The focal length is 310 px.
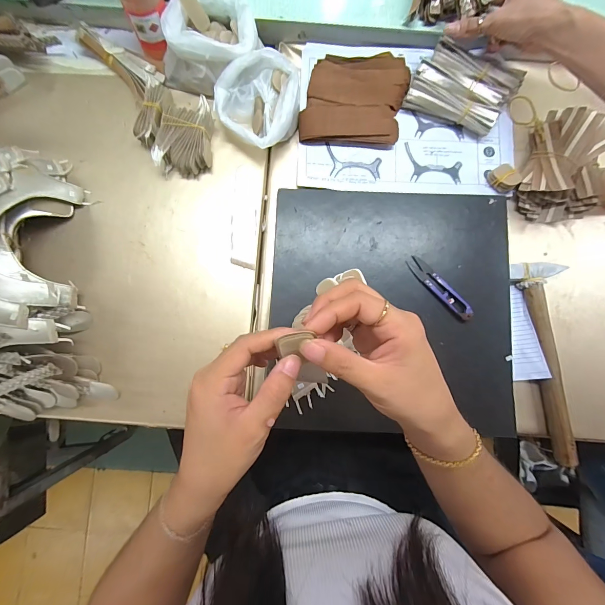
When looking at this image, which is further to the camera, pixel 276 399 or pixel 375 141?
pixel 375 141

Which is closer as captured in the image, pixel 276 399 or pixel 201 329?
pixel 276 399

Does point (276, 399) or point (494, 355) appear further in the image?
point (494, 355)

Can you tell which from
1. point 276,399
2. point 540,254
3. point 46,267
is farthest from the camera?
point 540,254

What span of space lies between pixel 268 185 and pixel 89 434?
1063mm

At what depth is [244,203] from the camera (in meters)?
0.421

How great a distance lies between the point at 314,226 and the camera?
0.402 m

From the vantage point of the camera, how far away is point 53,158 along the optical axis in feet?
1.317

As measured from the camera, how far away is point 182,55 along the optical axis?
38.5cm

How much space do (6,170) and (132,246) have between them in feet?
0.517

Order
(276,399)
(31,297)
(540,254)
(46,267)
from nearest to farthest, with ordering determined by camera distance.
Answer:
(276,399), (31,297), (46,267), (540,254)

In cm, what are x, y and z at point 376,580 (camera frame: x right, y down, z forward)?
(4.7, 18.1, 20.6)

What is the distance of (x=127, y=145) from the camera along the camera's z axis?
419mm

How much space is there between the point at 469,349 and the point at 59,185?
1.845 ft

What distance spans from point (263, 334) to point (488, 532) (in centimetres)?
26.9

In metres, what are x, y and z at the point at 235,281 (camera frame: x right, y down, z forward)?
(-0.090, -0.028, 0.407)

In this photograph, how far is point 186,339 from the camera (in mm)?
397

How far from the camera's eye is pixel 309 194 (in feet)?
1.335

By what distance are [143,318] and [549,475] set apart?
118.8 cm

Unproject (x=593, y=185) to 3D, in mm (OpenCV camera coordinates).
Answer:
(374, -151, 412)

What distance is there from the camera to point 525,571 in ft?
0.825

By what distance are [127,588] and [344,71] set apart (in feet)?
1.985

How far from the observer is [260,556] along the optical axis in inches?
8.85
